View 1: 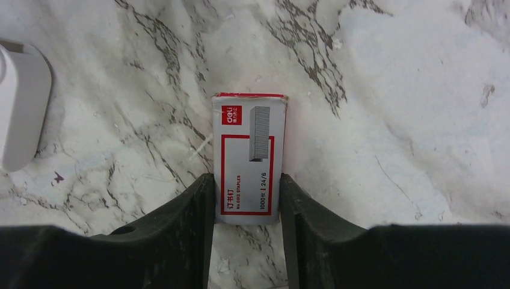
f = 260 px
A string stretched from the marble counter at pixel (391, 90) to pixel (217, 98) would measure 0.095 meters.
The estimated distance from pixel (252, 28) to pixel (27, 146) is 0.139 meters.
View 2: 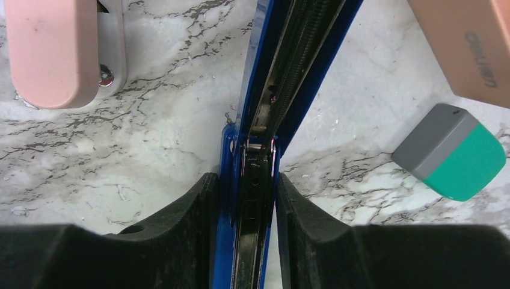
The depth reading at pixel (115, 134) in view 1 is 0.150 meters.
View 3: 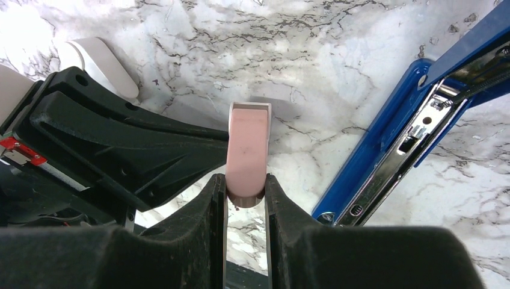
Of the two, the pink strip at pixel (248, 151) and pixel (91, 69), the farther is pixel (91, 69).
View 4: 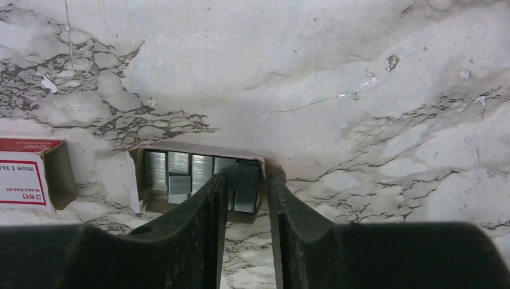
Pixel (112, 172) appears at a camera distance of 0.158 meters.
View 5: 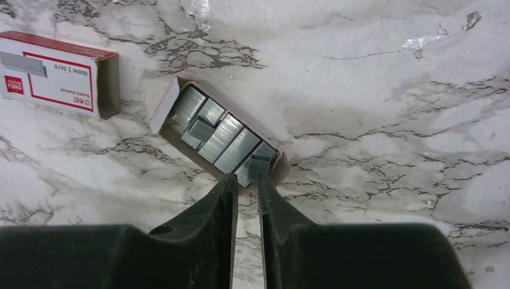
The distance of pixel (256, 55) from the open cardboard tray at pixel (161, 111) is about 0.064 meters.
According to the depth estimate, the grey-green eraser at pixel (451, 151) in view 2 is 0.140 meters from the camera.
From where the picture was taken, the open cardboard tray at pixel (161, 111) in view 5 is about 0.154 meters away.
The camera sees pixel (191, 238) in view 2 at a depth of 0.084 meters.
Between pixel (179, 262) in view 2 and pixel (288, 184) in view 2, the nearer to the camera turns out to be pixel (179, 262) in view 2.
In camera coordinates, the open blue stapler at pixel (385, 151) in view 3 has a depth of 0.144 meters.
